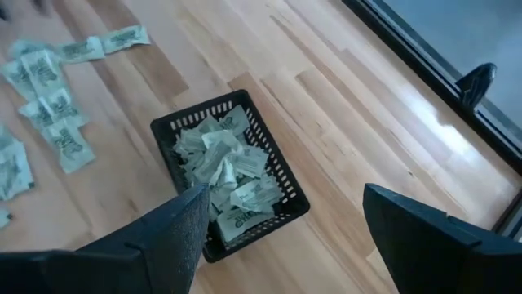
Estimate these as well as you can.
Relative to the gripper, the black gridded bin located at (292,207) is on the right.
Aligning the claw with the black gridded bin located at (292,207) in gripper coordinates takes 2 centimeters to the right and 11 centimeters down.
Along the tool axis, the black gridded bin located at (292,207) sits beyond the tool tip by 15 centimeters.
